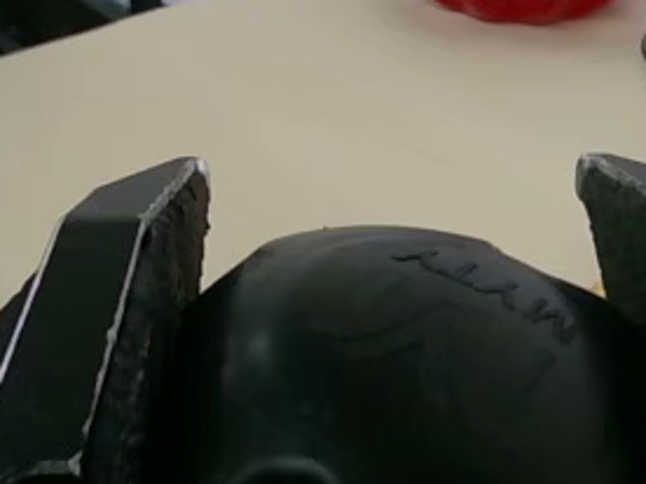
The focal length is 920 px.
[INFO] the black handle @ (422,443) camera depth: 3 inches.
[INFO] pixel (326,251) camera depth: 3 inches.
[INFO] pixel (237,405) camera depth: 3 inches.
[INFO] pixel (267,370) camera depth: 3 inches.
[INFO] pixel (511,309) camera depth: 3 inches.
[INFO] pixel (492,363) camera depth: 3 inches.
